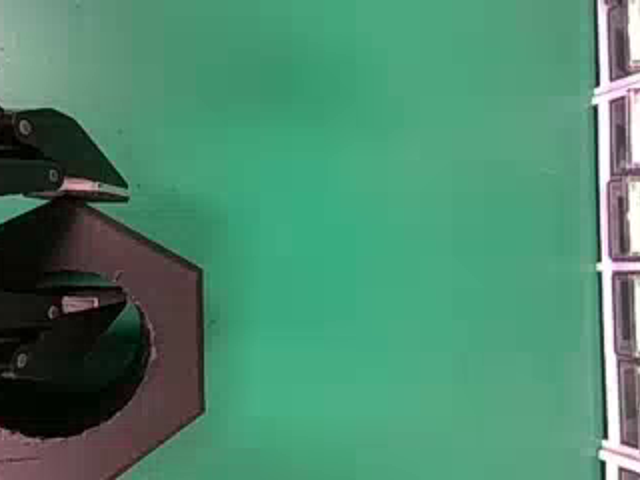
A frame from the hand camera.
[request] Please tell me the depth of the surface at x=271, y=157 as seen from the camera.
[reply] about 305 millimeters
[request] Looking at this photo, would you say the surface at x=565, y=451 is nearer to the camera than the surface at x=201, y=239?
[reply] nope
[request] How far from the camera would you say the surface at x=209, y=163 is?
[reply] about 290 millimeters
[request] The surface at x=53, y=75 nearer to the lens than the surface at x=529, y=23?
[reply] yep
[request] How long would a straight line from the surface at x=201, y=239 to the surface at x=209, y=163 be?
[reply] about 52 millimeters
